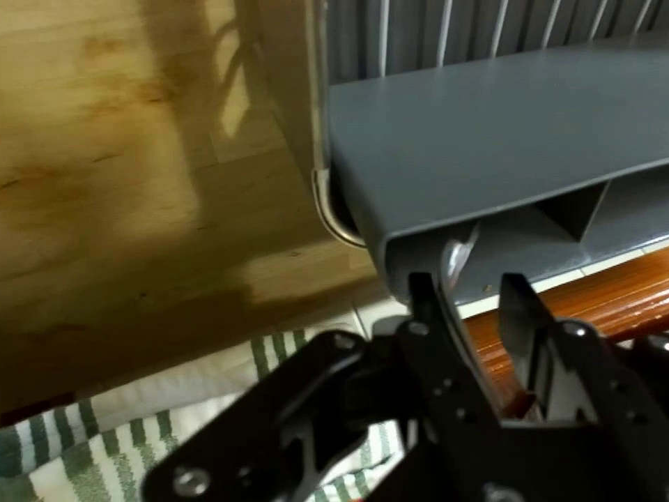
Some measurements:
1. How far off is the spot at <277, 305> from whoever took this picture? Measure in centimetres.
43.7
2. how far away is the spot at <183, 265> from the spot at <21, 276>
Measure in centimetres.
9.4
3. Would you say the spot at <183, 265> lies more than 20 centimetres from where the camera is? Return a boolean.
True
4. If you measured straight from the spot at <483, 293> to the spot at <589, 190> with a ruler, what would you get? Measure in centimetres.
6.2
